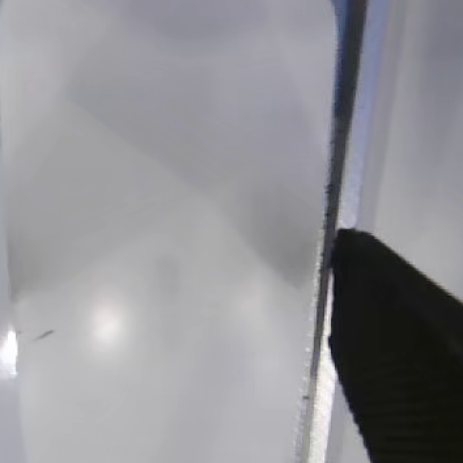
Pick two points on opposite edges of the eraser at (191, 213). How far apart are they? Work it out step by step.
True size ≈ 6.0 cm
Endpoints: (7, 213), (323, 213)
Apparent size = 323 - 7 = 316 px
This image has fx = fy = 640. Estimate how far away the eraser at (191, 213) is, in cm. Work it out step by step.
Distance from the camera = focal length · true size / apparent size = 640 · 6.0 / 316 = 12.2 cm
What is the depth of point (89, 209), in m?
0.119
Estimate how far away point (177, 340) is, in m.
0.132
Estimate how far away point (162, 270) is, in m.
0.125
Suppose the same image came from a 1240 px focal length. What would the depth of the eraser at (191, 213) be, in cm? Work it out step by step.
Distance from the camera = focal length · true size / apparent size = 1240 · 6.0 / 316 = 23.5 cm
